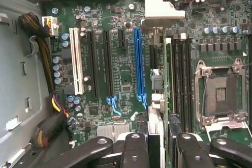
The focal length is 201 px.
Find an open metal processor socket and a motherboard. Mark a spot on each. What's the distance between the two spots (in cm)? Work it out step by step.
Open metal processor socket: pixel (222, 93), depth ≈ 28.9 cm
Motherboard: pixel (120, 76), depth ≈ 27.3 cm
Offset across the image ≈ 14.9 cm
Depth offset = 28.9 − 27.3 = 1.6 cm
Distance = √(offset across the image² + depth offset²) = √(14.9² + 1.6²) = 15.0 cm
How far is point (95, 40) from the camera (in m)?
0.265
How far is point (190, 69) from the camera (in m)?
0.278
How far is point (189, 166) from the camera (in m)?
0.079
